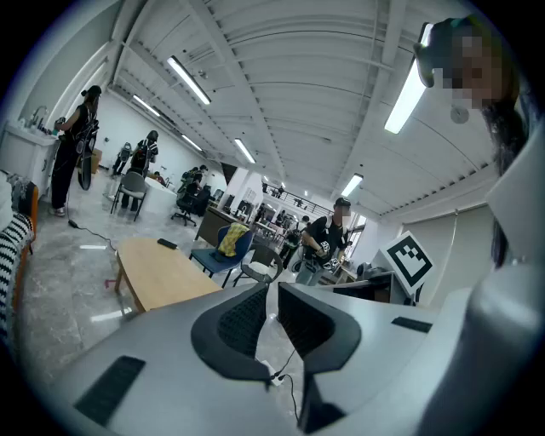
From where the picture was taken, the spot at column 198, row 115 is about 110.6 inches away.
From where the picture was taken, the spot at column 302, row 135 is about 93.5 inches away.
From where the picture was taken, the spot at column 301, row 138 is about 97.4 inches away.
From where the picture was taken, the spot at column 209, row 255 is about 47.1 inches away.
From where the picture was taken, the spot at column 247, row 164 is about 190.0 inches away.
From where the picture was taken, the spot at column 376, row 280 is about 4.5 inches away.
